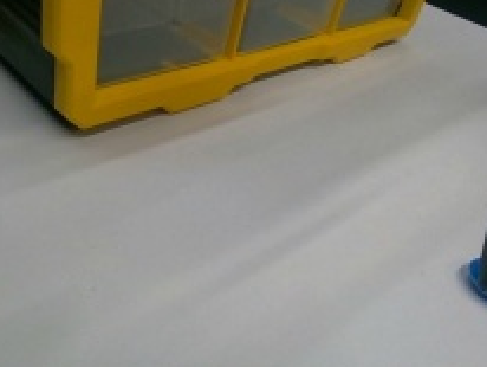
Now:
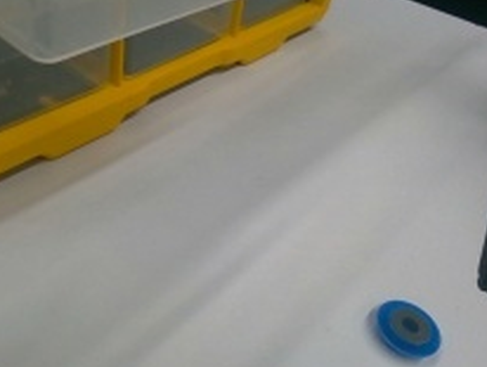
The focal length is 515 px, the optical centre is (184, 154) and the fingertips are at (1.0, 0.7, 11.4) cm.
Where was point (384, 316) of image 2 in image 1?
[474, 269]
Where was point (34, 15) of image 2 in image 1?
out of view
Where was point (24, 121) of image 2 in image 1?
[155, 74]
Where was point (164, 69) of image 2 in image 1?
[270, 52]
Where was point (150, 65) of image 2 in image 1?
[258, 47]
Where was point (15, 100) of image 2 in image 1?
[146, 58]
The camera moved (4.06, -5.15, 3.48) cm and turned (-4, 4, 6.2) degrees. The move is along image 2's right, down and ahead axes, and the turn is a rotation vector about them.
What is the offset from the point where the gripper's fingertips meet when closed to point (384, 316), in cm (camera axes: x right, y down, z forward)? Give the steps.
Match in image 1: (474, 269)
Lens distortion: small
With the camera's turn undone = (474, 269) rotated by (4, -4, -6.2) degrees = (434, 200)
Disparity in y = 200 - 316 = -116 px
Pixels from centre = 200 - 154 = 46 px
Depth = (focal length * move down - pixels from centre * move ahead) / disparity = (515 * (-5.15) - 46 * 3.48) / (-116) = (-2652.25 - 160.08) / (-116) = -2812.33 / (-116) = 24.2 cm
Right of the camera = (x - centre x) * depth / focal length = (384 - 184) * 24.2 / 515 = 9.4 cm
Down from the camera = (y - centre y) * depth / focal length = (316 - 154) * 24.2 / 515 = 7.6 cm
Offset = (right, down, depth) - fingertips = (9.4, 7.6, 24.2) - (1.0, 0.7, 11.4) = (8.4, 6.9, 12.8) cm
Between the fingers? no
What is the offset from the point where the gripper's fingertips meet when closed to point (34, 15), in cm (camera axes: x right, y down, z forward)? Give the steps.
Match in image 1: out of view, so can't triangulate
Estimated depth ≈ 15.7 cm
Right of the camera = (x - centre x) * depth / focal length = (34 - 184) * 15.7 / 515 = -4.6 cm
Down from the camera = (y - centre y) * depth / focal length = (15 - 154) * 15.7 / 515 = -4.2 cm
Offset = (right, down, depth) - fingertips = (-4.6, -4.2, 15.7) - (1.0, 0.7, 11.4) = (-5.6, -4.9, 4.3) cm
Between the fingers? no
